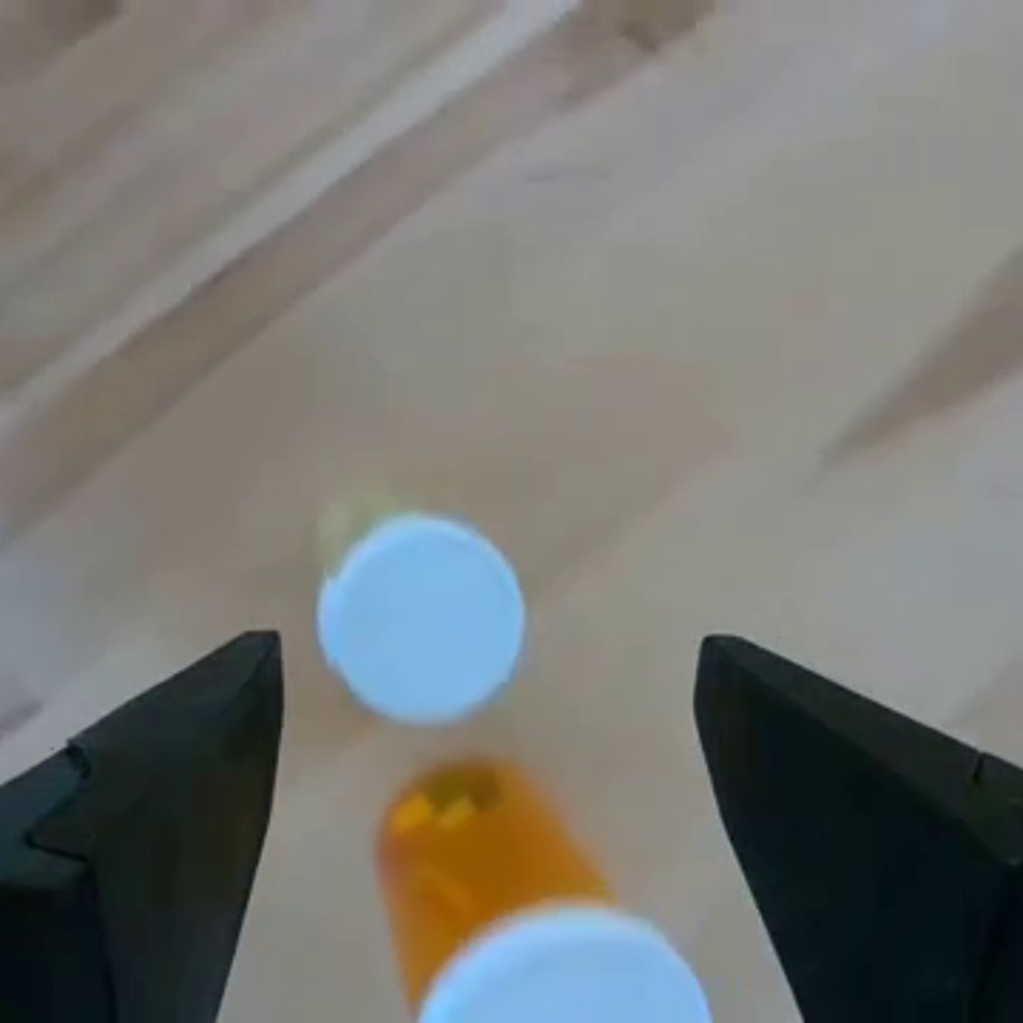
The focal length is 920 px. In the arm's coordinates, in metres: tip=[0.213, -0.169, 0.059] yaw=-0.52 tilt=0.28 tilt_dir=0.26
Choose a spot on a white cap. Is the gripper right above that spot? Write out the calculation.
White cap: pixel (421, 601)
Spot straight below the gripper: (464, 629)
Offset right in the picture ≈ -0.006 m
Offset up in the picture ≈ 0.005 m
Picture right, in the arm's axes = (cos(yaw), sin(yaw)) = (cos(-0.52), sin(-0.52)) = (0.868, -0.497)
Picture up, in the arm's axes = (-sin(yaw), cos(yaw)) = (0.497, 0.868)
Move = offset right · picture right + offset up · picture up = -0.006 · (0.868, -0.497) + 0.005 · (0.497, 0.868) = (-0.003, 0.007) m
Goal = tip + move = (0.213, -0.169) + (-0.003, 0.007) = (0.210, -0.162) m
Distance to move = √((-0.003)² + 0.007²) = 0.008 m
Lined up (within 0.02 m)? 0.008 < 0.02, so yes
